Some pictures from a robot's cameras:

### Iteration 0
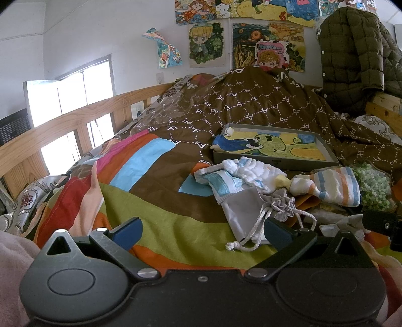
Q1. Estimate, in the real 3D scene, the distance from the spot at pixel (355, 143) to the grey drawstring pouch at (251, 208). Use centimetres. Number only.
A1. 56

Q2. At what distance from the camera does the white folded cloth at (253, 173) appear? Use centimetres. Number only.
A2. 36

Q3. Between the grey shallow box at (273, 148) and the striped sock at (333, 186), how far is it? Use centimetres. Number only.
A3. 33

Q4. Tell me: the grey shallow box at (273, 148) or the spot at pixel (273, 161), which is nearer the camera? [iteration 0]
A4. spot at pixel (273, 161)


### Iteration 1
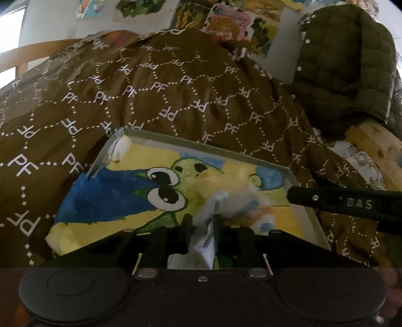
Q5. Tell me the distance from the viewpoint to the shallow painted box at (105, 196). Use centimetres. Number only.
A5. 23

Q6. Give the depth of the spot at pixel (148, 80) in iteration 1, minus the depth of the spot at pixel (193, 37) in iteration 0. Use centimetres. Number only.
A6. -76

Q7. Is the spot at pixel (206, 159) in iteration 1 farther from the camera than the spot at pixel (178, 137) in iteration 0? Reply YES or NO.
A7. NO

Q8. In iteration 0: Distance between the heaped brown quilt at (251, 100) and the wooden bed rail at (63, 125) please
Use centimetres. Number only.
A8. 73

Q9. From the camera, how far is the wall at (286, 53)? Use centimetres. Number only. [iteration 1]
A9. 83

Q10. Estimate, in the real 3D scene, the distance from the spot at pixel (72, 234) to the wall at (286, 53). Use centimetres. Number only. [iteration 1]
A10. 118

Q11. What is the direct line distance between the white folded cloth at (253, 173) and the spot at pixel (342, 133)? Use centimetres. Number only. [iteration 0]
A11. 52

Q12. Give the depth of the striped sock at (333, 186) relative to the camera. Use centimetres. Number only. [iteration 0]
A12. 28

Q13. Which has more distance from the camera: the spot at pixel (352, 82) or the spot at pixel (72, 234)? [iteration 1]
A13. spot at pixel (352, 82)

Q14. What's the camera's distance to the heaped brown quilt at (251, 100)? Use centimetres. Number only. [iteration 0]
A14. 77

